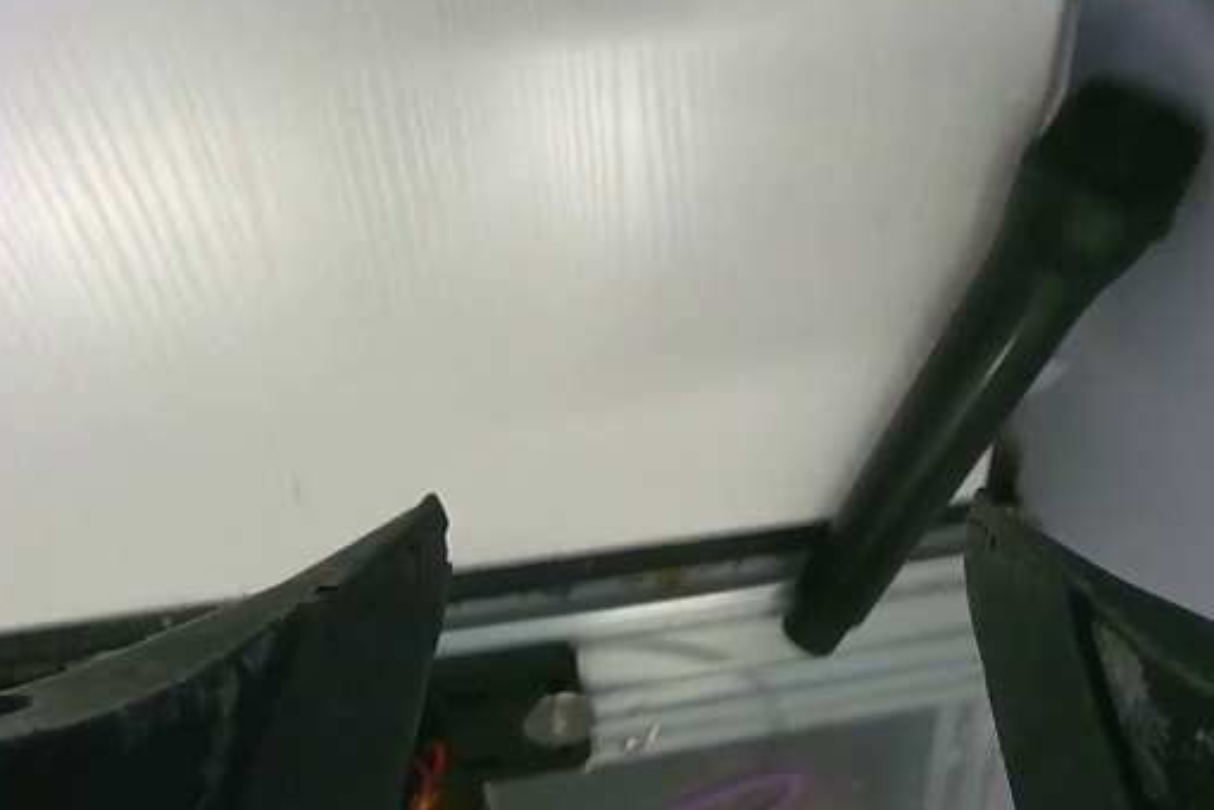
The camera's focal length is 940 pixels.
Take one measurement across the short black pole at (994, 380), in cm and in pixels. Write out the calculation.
Physical size ≈ 20.9 cm
Edge pixels: (870, 612), (1149, 91)
Size in pixels = √((1149 − 870)² + (612 − 91)²) = 591 px
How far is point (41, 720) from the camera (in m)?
0.069
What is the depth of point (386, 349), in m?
0.292
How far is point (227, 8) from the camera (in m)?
0.234
